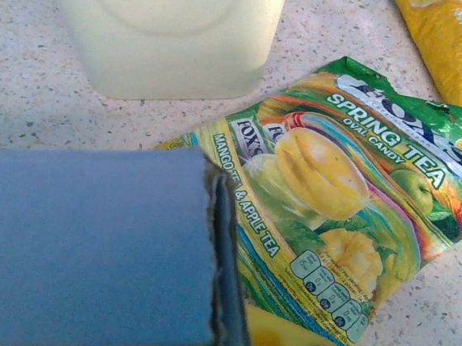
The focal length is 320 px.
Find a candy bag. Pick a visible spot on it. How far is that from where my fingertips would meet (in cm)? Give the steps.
Where the fingertips would meet: at (205, 313), depth ≈ 9.3 cm
Candy bag: at (344, 168), depth ≈ 15.0 cm
Forward = object depth − fingertip depth = 15.0 − 9.3 = 5.7 cm
Right of the fingertips ≈ 6.6 cm
Down from the fingertips ≈ -4.7 cm
Straight-line distance = √(forward² + right² + down²) = √(5.7² + 6.6² + (-4.7)²) = 9.9 cm
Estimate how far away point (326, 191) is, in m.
0.15
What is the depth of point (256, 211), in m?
0.15
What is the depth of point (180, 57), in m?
0.18
